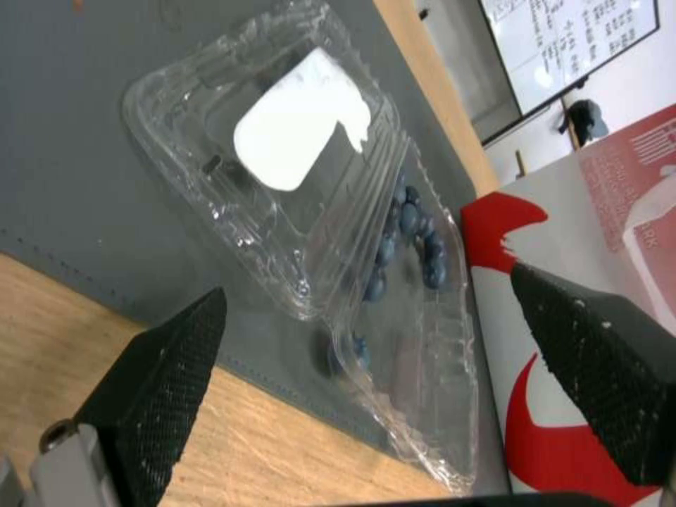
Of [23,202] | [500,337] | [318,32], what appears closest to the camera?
[23,202]

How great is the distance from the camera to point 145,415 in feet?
0.24

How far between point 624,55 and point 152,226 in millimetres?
3297

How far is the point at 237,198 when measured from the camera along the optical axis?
0.524 feet

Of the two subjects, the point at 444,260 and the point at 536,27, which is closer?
the point at 444,260

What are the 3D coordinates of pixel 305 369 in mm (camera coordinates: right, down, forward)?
(-16, 41, 167)

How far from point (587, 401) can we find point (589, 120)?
327.4cm

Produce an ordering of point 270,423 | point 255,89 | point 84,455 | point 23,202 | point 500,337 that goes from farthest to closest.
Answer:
point 500,337
point 255,89
point 270,423
point 23,202
point 84,455

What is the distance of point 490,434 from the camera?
0.34 meters

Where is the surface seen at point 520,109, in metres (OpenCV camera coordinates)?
(1.522, -0.916, 2.833)

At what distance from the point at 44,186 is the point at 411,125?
0.37 meters

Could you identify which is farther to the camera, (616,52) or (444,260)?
(616,52)

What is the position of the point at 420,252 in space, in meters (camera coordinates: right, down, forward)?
(0.075, -0.003, 0.309)

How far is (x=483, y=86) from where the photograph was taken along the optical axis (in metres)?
3.00

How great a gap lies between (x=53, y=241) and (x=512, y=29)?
2903 millimetres

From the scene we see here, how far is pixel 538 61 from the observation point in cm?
252.6

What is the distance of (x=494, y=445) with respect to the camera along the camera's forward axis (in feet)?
1.12

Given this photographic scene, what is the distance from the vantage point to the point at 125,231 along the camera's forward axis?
118 mm

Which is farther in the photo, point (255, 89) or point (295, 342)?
point (255, 89)

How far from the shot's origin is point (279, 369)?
0.507ft

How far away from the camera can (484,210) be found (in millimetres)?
439

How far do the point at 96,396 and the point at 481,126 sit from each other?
358.1cm

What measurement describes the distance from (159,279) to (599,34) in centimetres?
311.7
